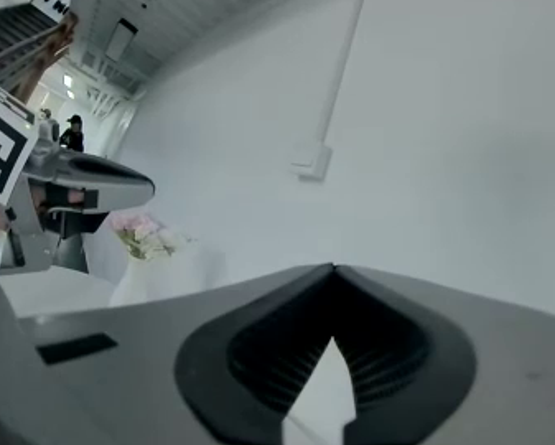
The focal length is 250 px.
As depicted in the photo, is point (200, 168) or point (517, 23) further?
point (200, 168)

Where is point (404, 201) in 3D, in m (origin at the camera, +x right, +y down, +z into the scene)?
(0.246, -0.030, 0.450)

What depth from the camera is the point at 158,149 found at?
5.269ft

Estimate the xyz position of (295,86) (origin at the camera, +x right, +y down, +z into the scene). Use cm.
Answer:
(4.8, -45.3, 75.2)

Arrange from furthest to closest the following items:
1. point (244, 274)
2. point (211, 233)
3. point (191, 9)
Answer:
point (191, 9) → point (211, 233) → point (244, 274)

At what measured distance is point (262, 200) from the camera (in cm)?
74.3

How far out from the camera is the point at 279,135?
0.753 metres

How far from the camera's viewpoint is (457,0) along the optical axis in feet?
1.209

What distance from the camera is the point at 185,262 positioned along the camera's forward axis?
0.987 metres

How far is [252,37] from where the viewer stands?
1.123 meters

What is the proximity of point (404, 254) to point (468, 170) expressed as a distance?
199 millimetres

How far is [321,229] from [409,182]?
22.6cm

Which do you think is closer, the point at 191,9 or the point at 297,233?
the point at 297,233

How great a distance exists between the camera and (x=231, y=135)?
95.7 centimetres

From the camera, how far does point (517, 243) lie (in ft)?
0.981

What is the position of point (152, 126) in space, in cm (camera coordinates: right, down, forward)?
(-108.7, -74.1, 195.1)

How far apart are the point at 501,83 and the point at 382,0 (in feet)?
1.762

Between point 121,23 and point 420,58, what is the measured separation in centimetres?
266.4

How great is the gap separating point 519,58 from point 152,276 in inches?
59.54

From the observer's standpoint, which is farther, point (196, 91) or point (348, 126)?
point (196, 91)

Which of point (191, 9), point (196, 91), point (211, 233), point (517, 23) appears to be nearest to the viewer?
point (517, 23)

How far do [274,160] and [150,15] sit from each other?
2610 millimetres

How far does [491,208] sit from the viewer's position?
0.333 metres
